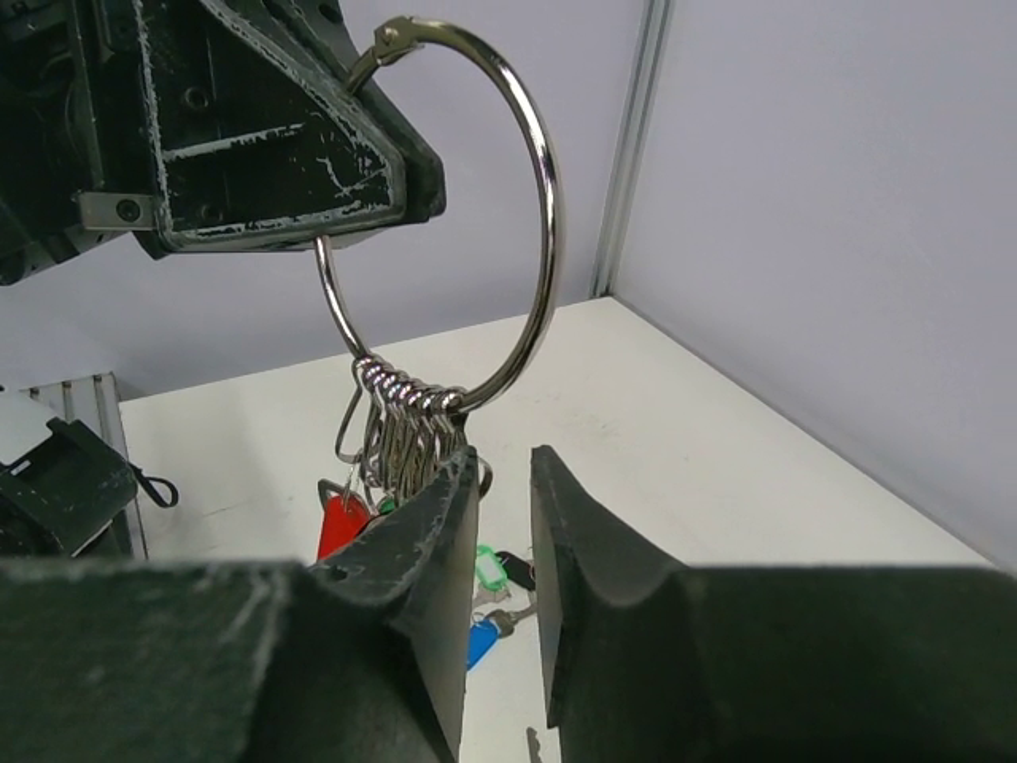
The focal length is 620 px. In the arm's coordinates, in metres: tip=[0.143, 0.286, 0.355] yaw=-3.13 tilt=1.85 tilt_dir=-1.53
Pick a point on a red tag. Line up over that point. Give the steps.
Red tag: at (342, 522)
Spot straight below the gripper: below the image
Gap right in the image: about -0.046 m
Gap up in the image: about 0.017 m
Image right, in the arm's axes = (cos(yaw), sin(yaw)) = (cos(-3.13), sin(-3.13)) = (-1.000, -0.012)
Image up, in the arm's axes = (-sin(yaw), cos(yaw)) = (0.012, -1.000)
Move = gap right * image right + gap up * image up = -0.046 * (-1.000, -0.012) + 0.017 * (0.012, -1.000) = (0.046, -0.016) m
Target = tip + move = (0.143, 0.286) + (0.046, -0.016) = (0.189, 0.270) m
Length of the move = sqrt(0.046^2 + (-0.016)^2) = 0.049 m
Lined up before the move (within 0.02 m)? 0.049 >= 0.02, so no
